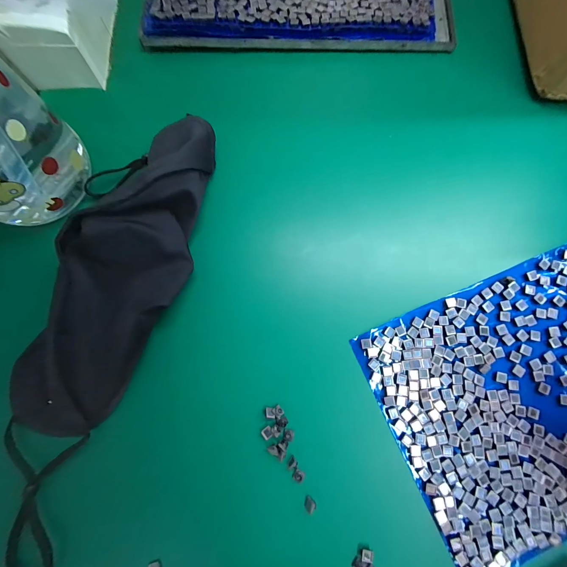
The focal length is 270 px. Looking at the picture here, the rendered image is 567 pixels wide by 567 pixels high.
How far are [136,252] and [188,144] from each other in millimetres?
80

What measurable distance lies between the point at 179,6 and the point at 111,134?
0.113m

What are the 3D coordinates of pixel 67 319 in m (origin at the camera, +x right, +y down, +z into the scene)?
(-0.118, 0.021, 0.144)

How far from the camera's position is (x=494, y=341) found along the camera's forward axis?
169 mm

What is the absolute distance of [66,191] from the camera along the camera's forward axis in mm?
183

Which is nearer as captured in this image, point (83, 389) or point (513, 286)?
point (83, 389)

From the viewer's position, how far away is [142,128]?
22.6cm

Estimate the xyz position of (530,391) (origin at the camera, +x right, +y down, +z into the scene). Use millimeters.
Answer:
(154, 69, 164)

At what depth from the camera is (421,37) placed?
0.223m

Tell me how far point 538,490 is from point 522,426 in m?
0.034

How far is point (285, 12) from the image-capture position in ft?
0.723

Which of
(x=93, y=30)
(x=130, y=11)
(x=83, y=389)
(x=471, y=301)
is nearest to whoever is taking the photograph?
(x=83, y=389)

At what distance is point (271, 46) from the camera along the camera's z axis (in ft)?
0.727

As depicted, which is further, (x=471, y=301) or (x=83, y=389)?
(x=471, y=301)

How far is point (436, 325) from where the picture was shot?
0.172 metres

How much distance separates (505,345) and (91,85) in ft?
1.141

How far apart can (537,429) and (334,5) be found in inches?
13.13

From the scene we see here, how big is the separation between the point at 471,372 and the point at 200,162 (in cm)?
22.0

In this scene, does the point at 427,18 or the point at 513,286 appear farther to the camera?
the point at 427,18

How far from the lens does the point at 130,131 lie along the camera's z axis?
8.65 inches

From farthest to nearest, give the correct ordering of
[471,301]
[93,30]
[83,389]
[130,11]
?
[130,11] > [93,30] > [471,301] > [83,389]

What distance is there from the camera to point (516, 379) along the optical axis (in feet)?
0.538

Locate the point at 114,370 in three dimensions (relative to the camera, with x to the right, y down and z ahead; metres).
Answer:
(-0.099, 0.052, 0.153)
